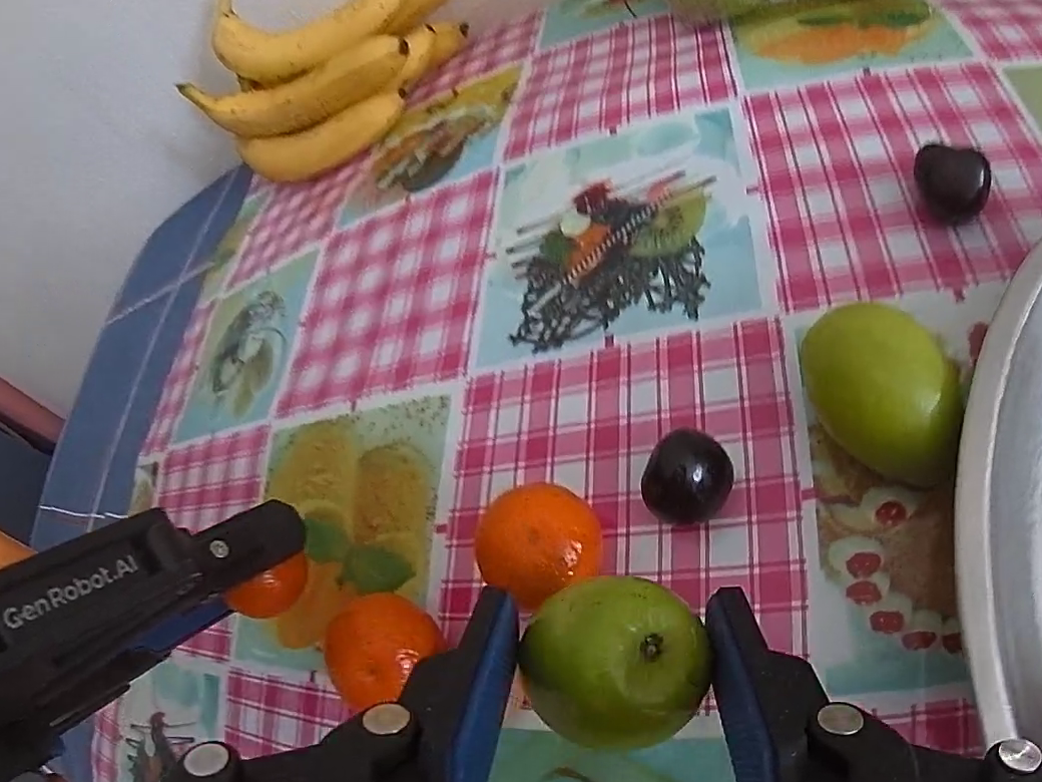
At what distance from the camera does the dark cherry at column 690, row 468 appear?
It's 165 millimetres away.
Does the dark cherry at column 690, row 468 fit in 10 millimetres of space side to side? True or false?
False.
